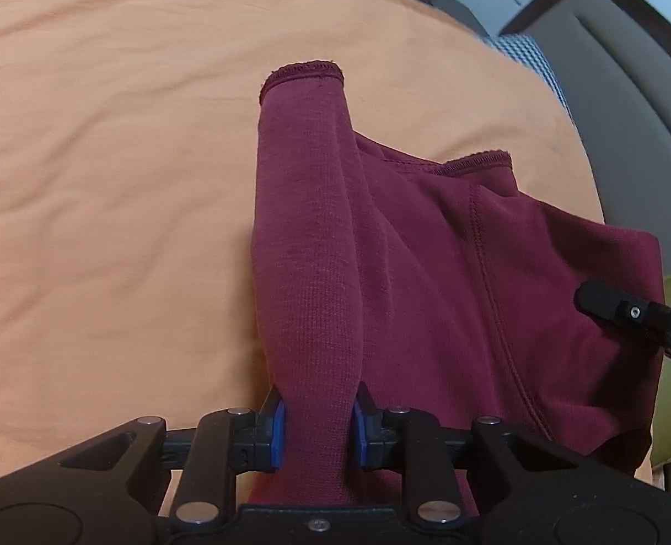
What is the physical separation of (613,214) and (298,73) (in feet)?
3.610

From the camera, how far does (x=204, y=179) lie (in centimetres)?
32.4

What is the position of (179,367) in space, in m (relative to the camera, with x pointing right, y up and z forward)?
(-0.102, -0.062, 0.254)

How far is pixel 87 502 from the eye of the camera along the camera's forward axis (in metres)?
0.053

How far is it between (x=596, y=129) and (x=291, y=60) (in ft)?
3.353

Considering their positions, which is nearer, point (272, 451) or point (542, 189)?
point (272, 451)

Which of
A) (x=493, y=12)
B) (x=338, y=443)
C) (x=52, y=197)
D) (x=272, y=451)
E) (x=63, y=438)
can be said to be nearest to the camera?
(x=272, y=451)

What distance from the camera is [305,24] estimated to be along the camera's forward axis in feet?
1.554

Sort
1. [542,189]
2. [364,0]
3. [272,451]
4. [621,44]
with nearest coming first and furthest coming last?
[272,451], [542,189], [364,0], [621,44]

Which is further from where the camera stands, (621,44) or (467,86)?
(621,44)

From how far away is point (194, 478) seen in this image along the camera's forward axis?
6.9 centimetres

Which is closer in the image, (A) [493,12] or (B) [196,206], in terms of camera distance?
(B) [196,206]

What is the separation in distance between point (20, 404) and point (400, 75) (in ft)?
1.685

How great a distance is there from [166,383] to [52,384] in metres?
0.077

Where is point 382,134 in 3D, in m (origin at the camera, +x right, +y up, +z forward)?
(0.049, 0.142, 0.411)

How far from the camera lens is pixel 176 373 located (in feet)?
0.825

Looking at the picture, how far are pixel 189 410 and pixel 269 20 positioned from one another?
46.3 cm

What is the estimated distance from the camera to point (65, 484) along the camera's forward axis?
0.186 ft

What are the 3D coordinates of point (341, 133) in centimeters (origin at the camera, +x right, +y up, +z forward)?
(0.3, 5.9, 17.1)

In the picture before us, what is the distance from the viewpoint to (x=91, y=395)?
0.220 metres

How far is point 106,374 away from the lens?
0.754 ft

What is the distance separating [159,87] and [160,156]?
0.090 meters

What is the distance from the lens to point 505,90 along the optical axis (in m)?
0.561
